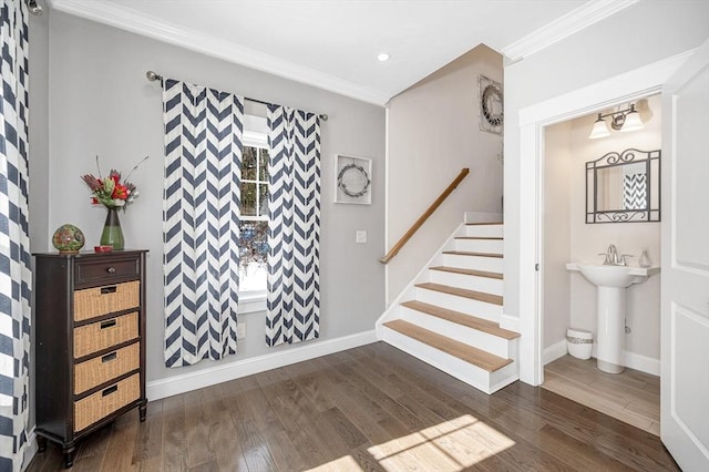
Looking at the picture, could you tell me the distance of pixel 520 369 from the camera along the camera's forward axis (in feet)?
8.01

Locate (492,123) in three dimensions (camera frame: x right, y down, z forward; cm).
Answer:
(196, -160, 438)

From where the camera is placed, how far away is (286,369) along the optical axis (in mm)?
2664

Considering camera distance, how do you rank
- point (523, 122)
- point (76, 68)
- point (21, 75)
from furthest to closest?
point (523, 122), point (76, 68), point (21, 75)

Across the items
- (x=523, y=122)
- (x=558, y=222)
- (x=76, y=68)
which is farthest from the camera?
(x=558, y=222)

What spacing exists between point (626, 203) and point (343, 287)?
2584mm

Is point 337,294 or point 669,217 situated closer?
point 669,217

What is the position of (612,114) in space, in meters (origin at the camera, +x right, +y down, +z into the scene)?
(2.21, -1.04, 2.65)

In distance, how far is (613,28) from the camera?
75.4 inches

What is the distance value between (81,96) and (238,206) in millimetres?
1136

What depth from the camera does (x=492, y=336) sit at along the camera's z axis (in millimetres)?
2473

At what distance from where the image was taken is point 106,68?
79.4 inches

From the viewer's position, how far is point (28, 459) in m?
1.57

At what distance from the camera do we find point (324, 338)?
2965mm

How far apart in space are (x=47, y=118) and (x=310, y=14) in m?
1.73

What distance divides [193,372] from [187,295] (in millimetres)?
612

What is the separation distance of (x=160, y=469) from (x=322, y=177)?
2290 millimetres

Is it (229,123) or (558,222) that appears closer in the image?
(229,123)

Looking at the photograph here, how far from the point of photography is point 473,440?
69.2 inches

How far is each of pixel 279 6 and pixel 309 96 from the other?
0.89 metres

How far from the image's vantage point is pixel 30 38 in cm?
168

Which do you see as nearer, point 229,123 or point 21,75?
point 21,75

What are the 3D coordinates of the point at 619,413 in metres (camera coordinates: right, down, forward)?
(1.69, 1.14, 1.97)
